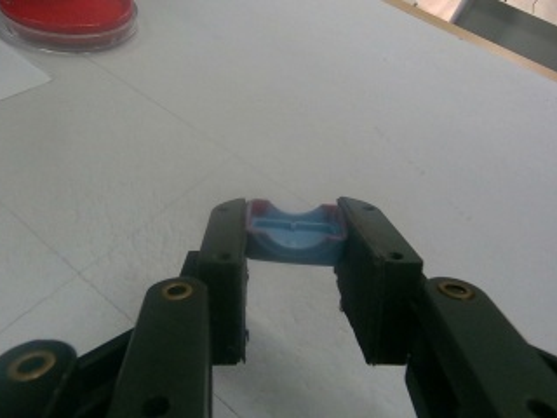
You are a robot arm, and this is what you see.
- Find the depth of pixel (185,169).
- 6.9 in.
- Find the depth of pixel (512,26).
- 55.7 in.
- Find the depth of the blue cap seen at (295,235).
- 3.3 in.
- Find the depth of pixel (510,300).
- 6.8 in.
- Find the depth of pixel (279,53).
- 10.5 in.
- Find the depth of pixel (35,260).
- 5.1 in.
